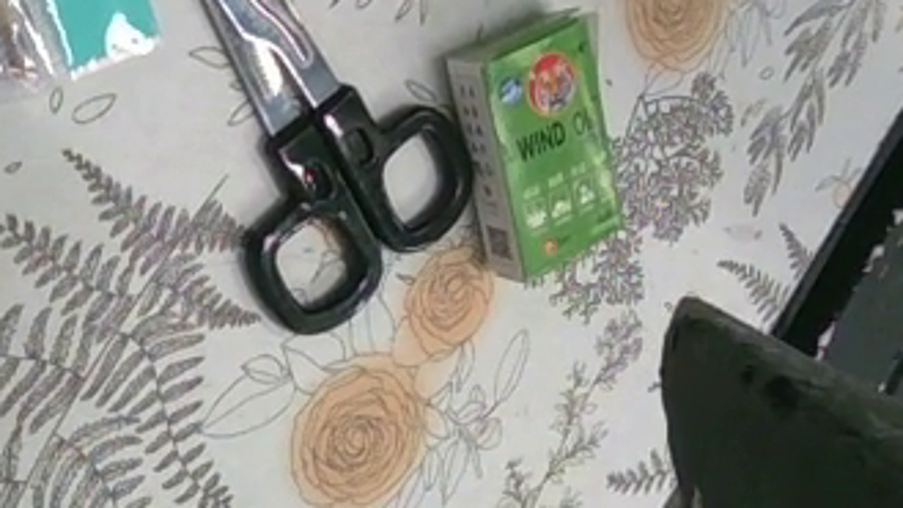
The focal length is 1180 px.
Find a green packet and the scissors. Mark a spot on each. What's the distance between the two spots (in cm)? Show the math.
Green packet: at (531, 108), depth: about 28.0 cm
Scissors: at (336, 146), depth: about 26.7 cm
Difference across the image: about 4.7 cm
Depth difference = 28.0 - 26.7 = 1.3 cm
Straight-line distance = sqrt(difference across the image^2 + depth difference^2) = sqrt(4.7^2 + 1.3^2) = 4.9 cm
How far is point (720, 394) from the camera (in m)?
0.125
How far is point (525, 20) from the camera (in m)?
0.297
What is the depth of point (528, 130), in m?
0.281
